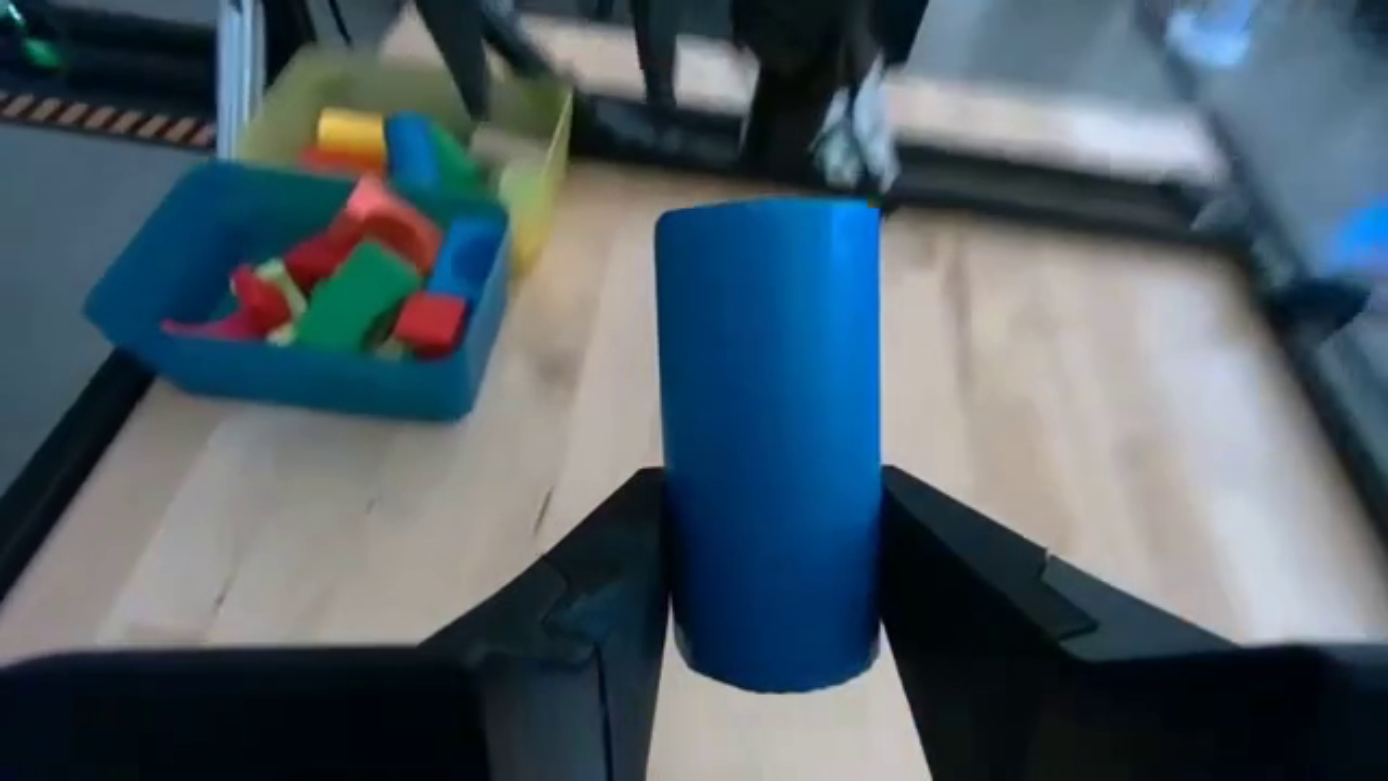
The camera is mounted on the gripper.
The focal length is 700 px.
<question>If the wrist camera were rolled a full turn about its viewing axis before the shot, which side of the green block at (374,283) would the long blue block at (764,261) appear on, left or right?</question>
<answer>Right.</answer>
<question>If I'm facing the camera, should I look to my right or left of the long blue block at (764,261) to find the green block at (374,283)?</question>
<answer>Right.</answer>
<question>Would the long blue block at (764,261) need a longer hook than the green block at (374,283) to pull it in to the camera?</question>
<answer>No.</answer>
